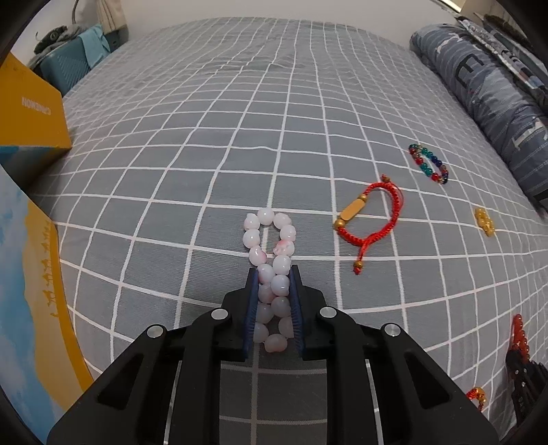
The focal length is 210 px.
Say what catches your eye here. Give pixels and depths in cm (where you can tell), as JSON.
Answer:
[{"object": "yellow box", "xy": [27, 113]}, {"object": "red cord bracelet", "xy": [370, 212]}, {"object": "gold charm", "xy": [484, 223]}, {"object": "multicoloured bead bracelet", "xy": [427, 164]}, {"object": "pink bead bracelet", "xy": [270, 259]}, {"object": "grey checked bed", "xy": [205, 113], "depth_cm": 23.1}]

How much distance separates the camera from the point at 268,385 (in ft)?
0.308

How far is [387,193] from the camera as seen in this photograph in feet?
0.565

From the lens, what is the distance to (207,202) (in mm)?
156

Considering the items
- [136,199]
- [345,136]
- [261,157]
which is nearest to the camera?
[136,199]

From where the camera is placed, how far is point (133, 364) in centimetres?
4.4

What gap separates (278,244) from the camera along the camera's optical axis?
0.135 metres

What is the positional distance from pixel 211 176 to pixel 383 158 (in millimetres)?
181

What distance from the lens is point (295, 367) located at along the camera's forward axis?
100mm

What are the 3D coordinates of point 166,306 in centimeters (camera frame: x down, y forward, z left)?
(5.2, 11.3, 6.7)

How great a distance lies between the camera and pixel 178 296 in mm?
117

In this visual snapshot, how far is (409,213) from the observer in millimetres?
161

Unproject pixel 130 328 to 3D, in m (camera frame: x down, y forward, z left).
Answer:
(0.068, 0.102, 0.093)

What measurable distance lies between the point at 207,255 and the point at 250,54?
51.4 cm

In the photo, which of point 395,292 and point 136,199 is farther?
point 136,199

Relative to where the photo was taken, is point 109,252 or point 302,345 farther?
point 109,252

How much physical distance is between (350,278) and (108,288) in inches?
6.78

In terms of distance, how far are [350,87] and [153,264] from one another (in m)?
0.419
